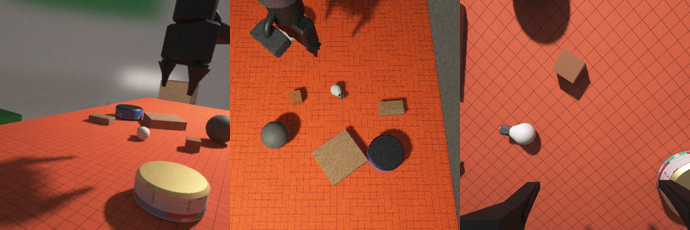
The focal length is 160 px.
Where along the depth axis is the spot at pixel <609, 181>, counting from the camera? 22.8 centimeters
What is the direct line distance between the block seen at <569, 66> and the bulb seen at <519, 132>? 10.1 centimeters
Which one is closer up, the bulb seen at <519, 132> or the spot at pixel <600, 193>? The bulb seen at <519, 132>
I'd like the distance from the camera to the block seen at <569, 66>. 18.0 centimeters
